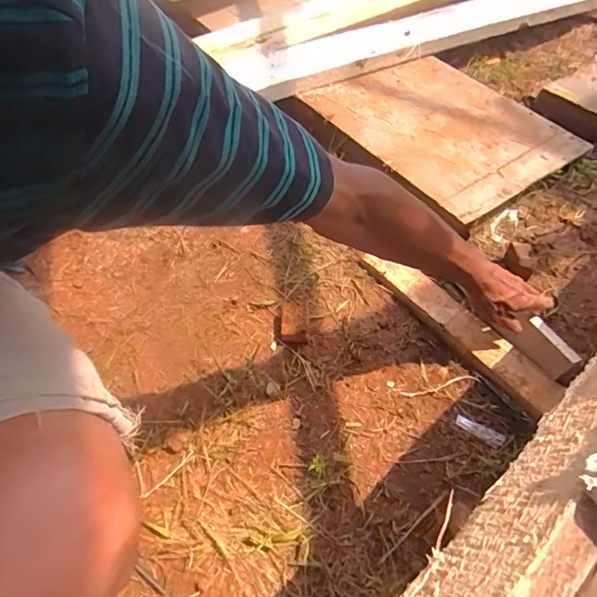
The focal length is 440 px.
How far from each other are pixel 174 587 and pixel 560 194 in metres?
0.96

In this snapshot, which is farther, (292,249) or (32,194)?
(292,249)

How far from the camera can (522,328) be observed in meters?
0.62

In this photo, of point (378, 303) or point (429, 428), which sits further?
point (378, 303)

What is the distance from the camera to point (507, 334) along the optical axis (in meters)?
0.64

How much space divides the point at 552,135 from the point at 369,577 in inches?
35.62

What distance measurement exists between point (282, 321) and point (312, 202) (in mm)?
354

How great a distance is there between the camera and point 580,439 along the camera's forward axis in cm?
23.5

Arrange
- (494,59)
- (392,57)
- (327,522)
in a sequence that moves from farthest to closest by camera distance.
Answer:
(494,59) > (392,57) > (327,522)

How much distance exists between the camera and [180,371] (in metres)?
0.64

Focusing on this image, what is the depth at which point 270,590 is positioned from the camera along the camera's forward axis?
489 millimetres

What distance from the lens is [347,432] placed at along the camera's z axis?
23.25 inches

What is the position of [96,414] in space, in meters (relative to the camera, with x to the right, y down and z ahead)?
(-0.119, 0.069, 0.262)

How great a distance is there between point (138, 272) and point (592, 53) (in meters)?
1.38

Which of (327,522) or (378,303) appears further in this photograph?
(378,303)

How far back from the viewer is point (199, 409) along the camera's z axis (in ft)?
1.98

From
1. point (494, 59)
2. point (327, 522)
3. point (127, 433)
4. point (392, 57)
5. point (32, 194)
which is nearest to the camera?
point (32, 194)

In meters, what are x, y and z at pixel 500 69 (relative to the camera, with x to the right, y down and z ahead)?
(0.539, -0.610, 1.179)

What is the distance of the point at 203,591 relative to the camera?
0.49m

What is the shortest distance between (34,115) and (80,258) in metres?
0.63

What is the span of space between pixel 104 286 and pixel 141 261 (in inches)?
3.02

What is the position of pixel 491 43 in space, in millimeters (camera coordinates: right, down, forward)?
(541, -715, 1240)

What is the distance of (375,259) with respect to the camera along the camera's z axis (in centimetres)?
75.6
